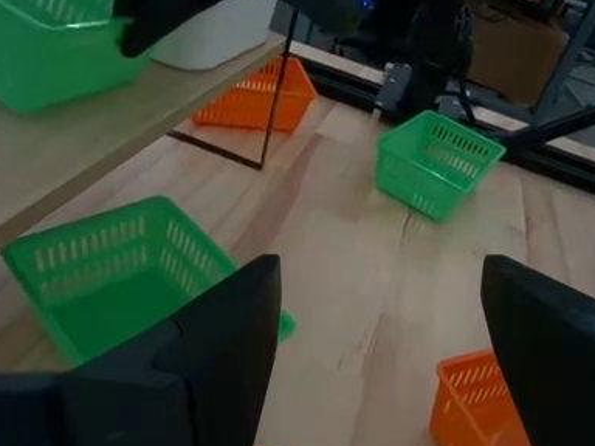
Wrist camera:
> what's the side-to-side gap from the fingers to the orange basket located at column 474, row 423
6.7 cm right
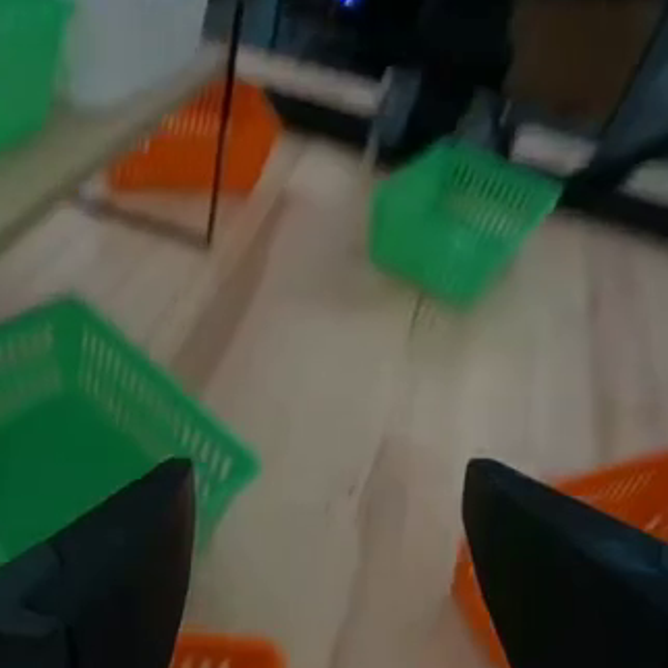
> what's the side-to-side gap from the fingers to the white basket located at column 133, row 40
7.7 cm left
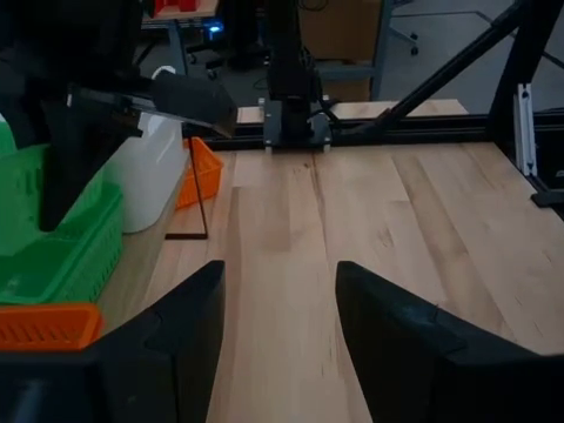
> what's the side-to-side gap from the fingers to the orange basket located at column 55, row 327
12.1 cm left
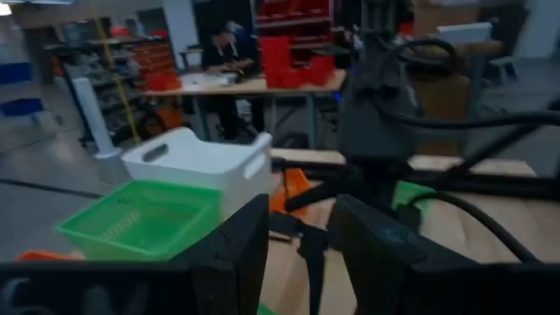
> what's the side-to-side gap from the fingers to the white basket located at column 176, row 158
18.5 cm left
